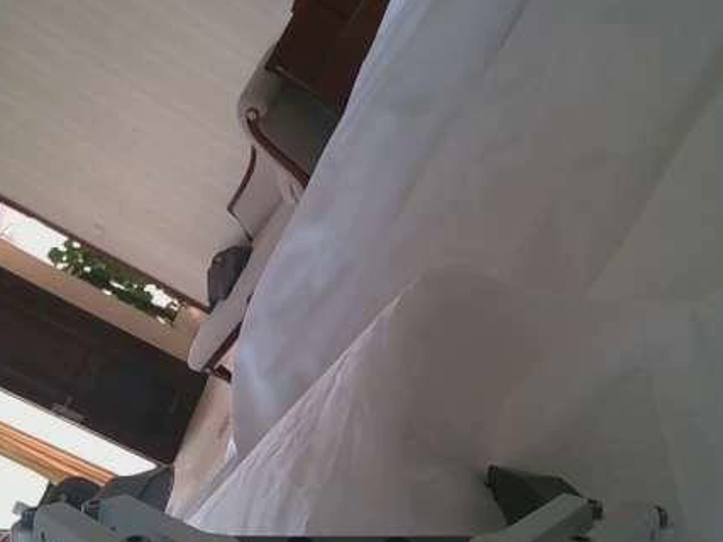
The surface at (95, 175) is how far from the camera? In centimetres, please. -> 414 cm
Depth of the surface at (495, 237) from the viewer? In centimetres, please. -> 38 cm
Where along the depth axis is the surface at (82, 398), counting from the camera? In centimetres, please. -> 470 cm
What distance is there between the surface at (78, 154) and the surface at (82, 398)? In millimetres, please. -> 1814 mm
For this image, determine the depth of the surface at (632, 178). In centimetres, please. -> 32 cm
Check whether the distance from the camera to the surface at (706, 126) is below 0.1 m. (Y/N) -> N
